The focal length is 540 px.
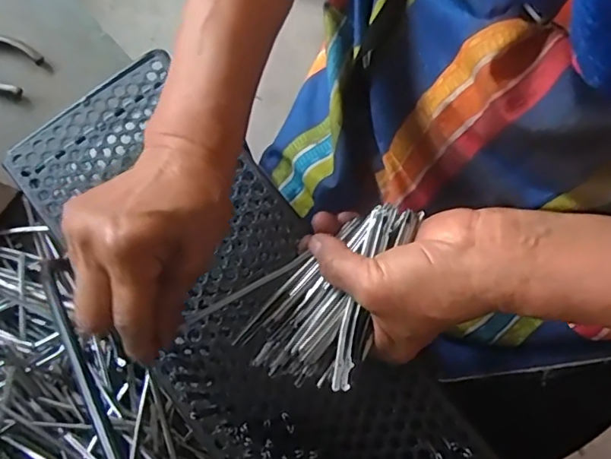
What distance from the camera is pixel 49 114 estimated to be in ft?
1.626

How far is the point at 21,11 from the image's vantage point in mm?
504

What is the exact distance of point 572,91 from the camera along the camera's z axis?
27.4 cm

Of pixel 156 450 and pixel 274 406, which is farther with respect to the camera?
pixel 156 450

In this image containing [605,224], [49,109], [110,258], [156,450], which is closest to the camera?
[110,258]

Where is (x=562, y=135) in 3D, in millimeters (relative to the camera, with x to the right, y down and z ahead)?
(133, -48, 278)

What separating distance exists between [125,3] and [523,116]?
1.029 m

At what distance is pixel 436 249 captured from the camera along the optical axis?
283 millimetres

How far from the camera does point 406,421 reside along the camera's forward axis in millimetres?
353

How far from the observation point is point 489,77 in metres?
0.284

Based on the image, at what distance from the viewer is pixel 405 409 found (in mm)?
356

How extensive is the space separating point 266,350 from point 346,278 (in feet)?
0.230

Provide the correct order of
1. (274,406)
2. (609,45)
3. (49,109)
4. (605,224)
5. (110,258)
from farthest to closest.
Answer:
1. (49,109)
2. (274,406)
3. (605,224)
4. (110,258)
5. (609,45)

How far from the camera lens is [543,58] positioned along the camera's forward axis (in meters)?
0.285

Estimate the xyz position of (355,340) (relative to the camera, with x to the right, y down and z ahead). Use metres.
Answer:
(0.028, 0.062, 0.301)

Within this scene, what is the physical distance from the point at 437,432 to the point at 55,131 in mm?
345

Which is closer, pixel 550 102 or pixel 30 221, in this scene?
pixel 550 102

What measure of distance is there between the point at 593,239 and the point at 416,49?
6.13 inches

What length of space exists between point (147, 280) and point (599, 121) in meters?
0.237

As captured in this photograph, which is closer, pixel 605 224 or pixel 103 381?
pixel 605 224

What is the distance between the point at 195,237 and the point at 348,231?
0.100m

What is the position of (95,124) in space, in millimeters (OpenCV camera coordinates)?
(-159, -79, 408)

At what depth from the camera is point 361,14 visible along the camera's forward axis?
0.430 m
